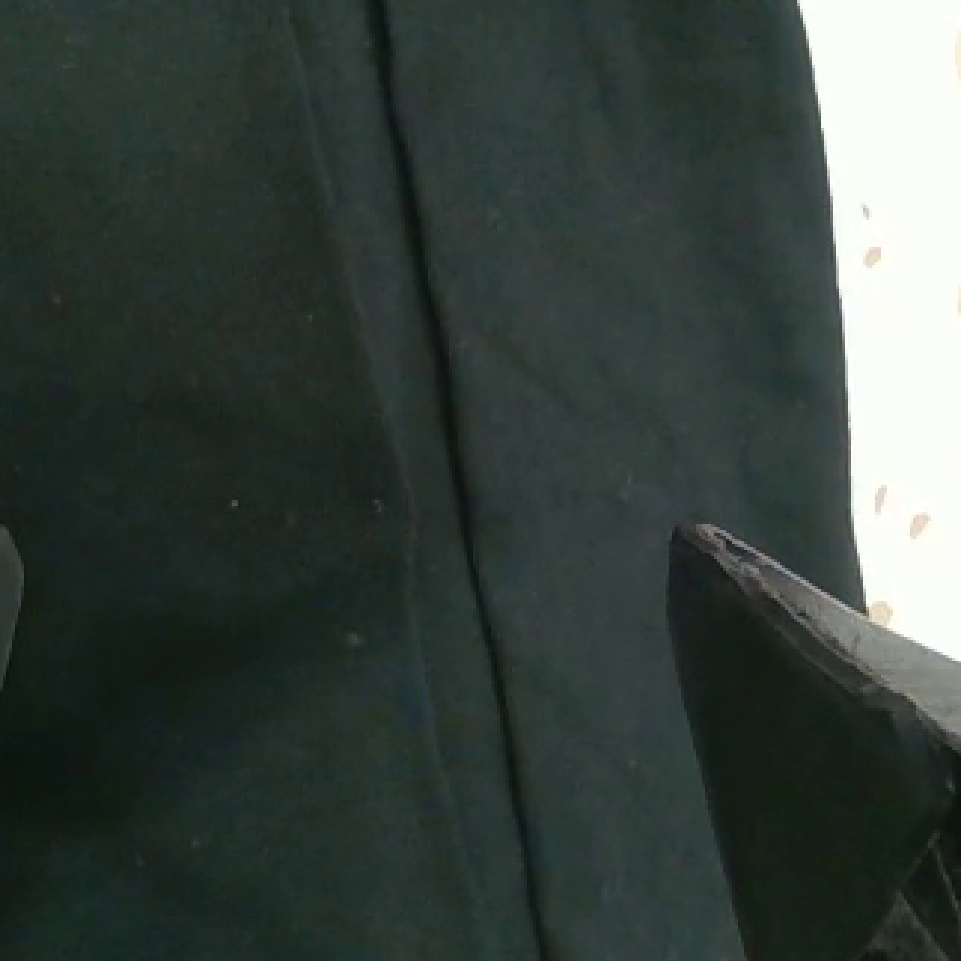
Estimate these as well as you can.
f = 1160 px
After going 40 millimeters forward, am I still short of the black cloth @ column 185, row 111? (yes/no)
Yes.

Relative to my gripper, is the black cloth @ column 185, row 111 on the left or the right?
left

